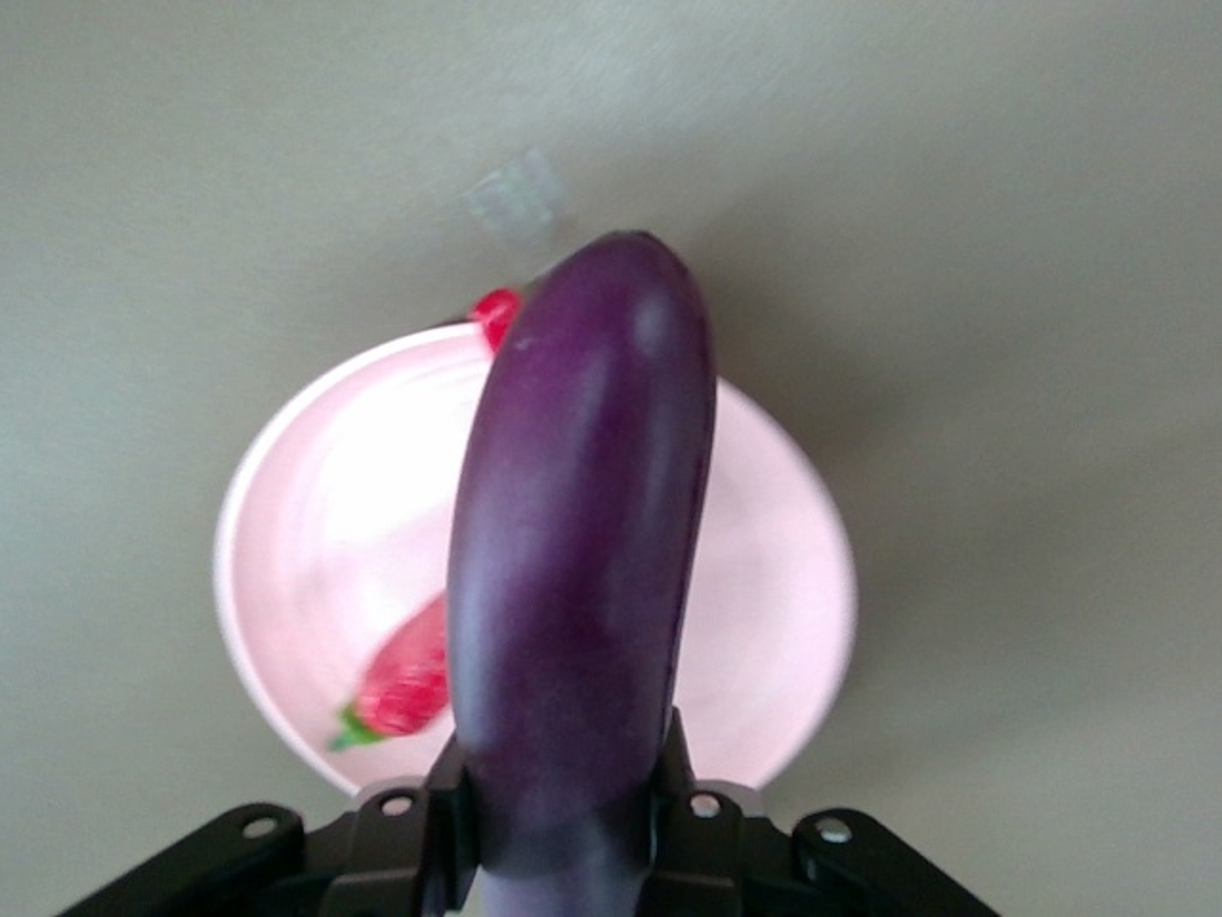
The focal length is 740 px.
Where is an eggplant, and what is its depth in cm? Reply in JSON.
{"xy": [579, 505], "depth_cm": 10.6}
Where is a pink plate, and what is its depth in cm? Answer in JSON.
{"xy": [333, 535], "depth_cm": 25.0}
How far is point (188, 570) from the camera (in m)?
0.267
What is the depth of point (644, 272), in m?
0.112
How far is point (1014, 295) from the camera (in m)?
0.218
